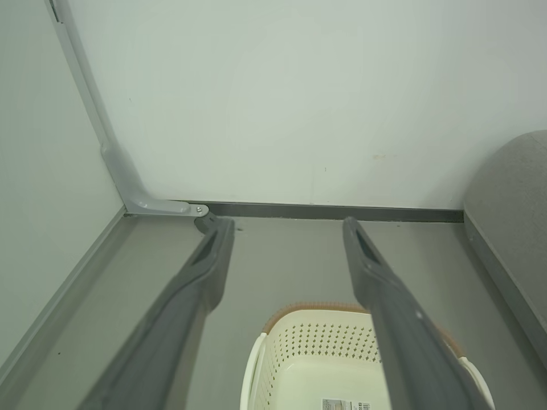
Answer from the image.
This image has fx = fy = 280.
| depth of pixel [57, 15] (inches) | 20 |
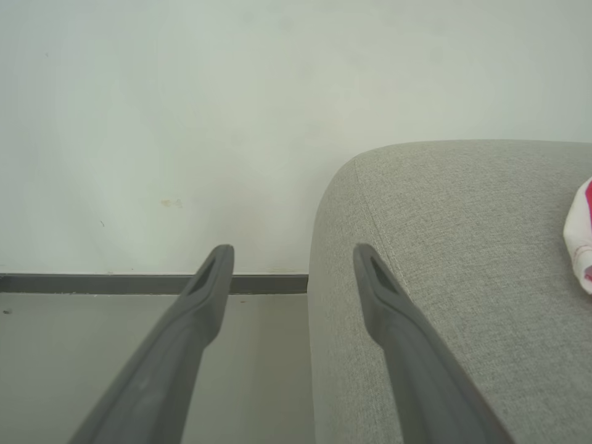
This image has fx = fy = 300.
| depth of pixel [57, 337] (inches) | 21 |
